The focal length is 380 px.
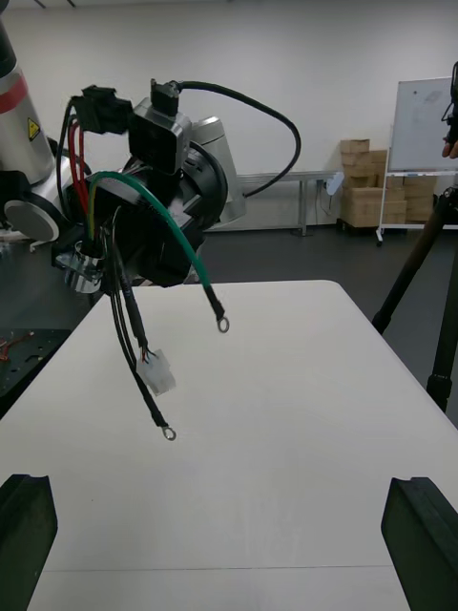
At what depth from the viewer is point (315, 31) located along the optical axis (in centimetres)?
449.0

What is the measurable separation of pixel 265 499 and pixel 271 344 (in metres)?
0.406

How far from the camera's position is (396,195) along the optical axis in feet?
15.175

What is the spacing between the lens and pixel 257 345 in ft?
2.697

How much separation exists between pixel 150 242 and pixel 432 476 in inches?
17.81

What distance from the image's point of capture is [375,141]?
494.5 cm

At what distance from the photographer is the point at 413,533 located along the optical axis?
0.276ft

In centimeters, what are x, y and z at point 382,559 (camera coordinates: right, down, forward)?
(16.1, 25.8, 37.7)

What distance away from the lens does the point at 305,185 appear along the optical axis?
202.01 inches

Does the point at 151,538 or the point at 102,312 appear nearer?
the point at 151,538

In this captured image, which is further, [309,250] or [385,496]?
[309,250]

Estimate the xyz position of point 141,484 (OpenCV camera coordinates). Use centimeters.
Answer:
(-10.6, 22.9, 48.1)

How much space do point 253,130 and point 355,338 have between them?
15.531ft

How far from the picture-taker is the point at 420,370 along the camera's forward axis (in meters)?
2.154

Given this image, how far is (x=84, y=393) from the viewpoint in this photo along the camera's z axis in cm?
67.5

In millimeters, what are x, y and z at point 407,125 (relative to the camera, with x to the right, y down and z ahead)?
(2067, -2033, 4169)

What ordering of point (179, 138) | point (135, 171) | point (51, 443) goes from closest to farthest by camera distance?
point (179, 138) → point (135, 171) → point (51, 443)

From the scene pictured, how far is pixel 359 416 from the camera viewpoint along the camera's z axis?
0.588m

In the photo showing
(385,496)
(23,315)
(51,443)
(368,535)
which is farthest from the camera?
(23,315)

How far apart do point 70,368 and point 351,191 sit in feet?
15.746

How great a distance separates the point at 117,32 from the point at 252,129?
2.028m

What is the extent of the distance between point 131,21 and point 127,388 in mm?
5419

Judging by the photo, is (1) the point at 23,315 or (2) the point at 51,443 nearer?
(2) the point at 51,443
